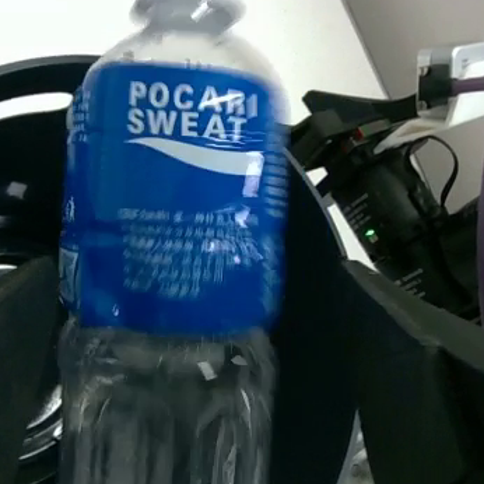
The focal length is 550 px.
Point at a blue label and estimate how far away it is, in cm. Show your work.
Pixel: (176, 182)
Opposite edges: (166, 334), (184, 67)
Size in the image = √((184 − 166)² + (334 − 67)²) = 268 px
Real size ≈ 6.1 cm
Distance = focal length × real size ÷ size in the image = 550 × 6.1 ÷ 268 = 12.5 cm
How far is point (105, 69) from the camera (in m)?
0.127
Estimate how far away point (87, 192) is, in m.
0.127
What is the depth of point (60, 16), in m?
0.456
